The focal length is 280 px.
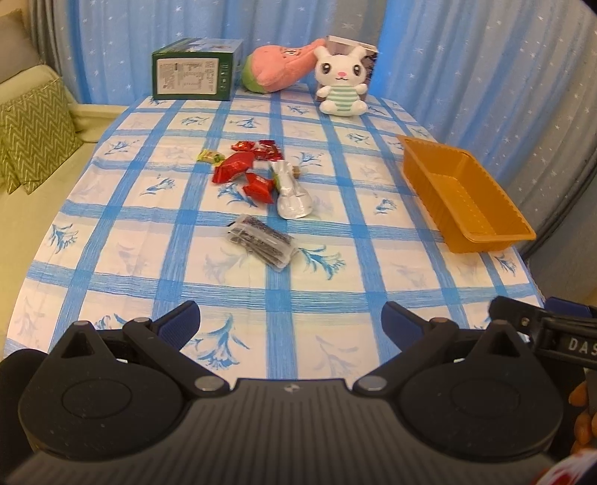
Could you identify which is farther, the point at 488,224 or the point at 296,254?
the point at 488,224

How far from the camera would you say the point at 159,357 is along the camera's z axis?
2.67 inches

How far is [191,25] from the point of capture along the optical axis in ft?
2.482

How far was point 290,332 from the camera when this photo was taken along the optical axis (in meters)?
0.279

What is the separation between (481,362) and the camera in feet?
0.191

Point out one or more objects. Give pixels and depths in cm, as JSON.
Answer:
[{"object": "small yellow-green candy", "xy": [210, 157], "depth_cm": 44.3}]

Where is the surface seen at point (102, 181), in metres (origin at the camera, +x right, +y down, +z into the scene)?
(-0.310, -0.090, 0.377)

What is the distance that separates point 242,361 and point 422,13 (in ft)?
3.511

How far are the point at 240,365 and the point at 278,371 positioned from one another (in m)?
0.037

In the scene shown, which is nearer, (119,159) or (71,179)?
(119,159)

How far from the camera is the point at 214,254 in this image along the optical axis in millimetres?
329

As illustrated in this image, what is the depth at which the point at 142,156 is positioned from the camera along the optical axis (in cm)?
43.5

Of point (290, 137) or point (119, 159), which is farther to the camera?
point (290, 137)

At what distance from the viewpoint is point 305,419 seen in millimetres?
49

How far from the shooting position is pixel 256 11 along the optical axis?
72.6cm

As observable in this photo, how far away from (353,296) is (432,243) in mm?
184

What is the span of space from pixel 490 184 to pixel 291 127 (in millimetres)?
452

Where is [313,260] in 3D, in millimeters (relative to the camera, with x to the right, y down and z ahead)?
(28, 31, 347)
